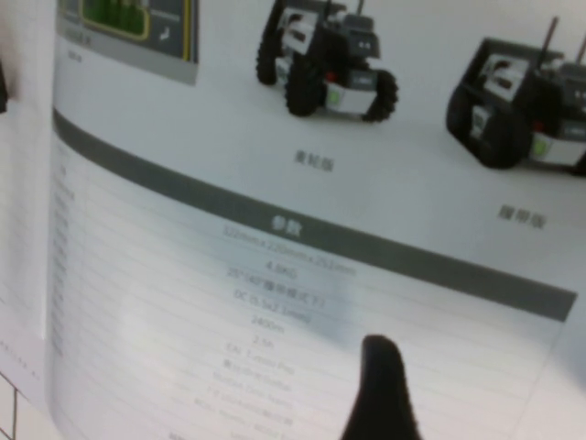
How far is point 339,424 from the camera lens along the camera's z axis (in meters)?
0.143

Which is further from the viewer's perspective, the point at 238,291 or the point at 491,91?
the point at 238,291

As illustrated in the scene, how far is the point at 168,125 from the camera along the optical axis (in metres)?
0.138

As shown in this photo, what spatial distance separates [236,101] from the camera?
0.419 ft

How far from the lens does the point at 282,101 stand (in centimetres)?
12.3

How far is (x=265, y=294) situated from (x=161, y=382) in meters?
0.049

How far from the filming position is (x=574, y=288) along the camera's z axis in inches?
4.51

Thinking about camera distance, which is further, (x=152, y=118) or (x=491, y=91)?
(x=152, y=118)

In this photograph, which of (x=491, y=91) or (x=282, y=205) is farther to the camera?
(x=282, y=205)

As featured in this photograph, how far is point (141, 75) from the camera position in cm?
13.9

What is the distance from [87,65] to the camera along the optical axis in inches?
5.84

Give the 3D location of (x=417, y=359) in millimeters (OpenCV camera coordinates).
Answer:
(30, 30, 130)

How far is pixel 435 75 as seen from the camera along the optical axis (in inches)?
4.33

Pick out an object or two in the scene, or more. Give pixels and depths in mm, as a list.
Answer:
- grey-barred table (302, 225): 130 mm

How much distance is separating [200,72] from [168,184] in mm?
30

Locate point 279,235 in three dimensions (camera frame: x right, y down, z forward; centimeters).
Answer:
(-0.3, 0.1, 13.3)

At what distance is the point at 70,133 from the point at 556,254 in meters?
0.129
